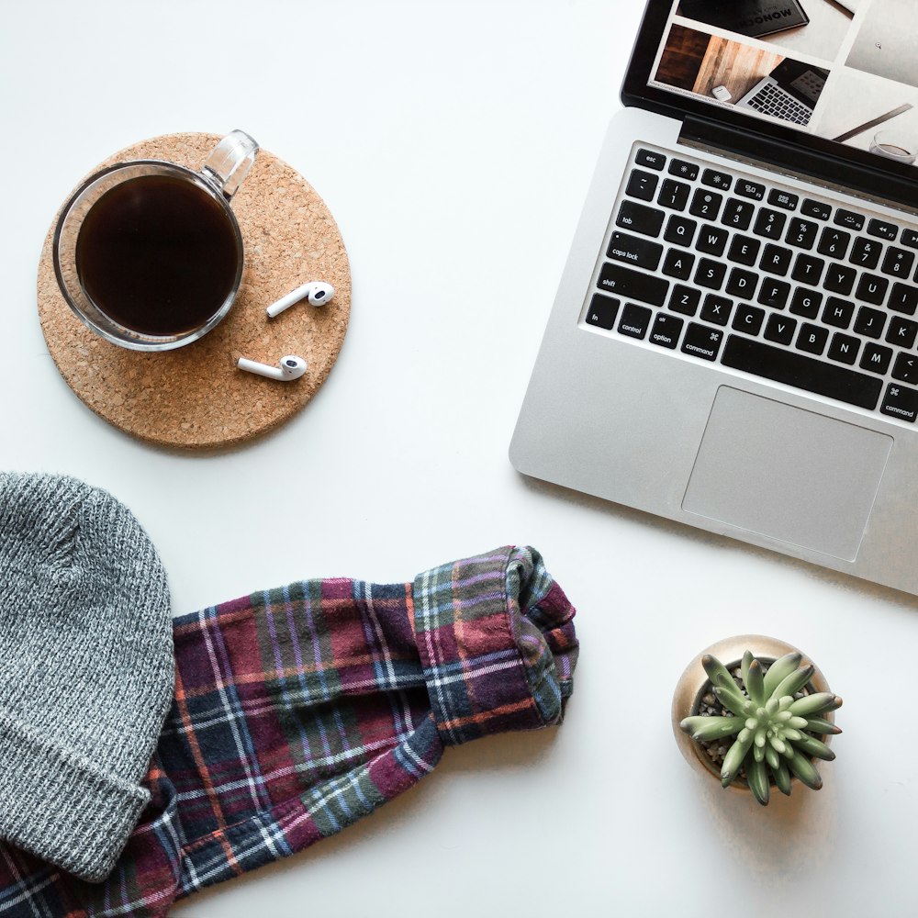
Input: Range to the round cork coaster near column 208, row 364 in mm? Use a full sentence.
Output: The round cork coaster near column 208, row 364 has a depth from the camera of 764 millimeters.
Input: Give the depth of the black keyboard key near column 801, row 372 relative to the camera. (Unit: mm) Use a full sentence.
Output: The black keyboard key near column 801, row 372 is at a depth of 760 millimeters.
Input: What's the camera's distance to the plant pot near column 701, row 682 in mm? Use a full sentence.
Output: The range from the camera to the plant pot near column 701, row 682 is 734 millimeters.
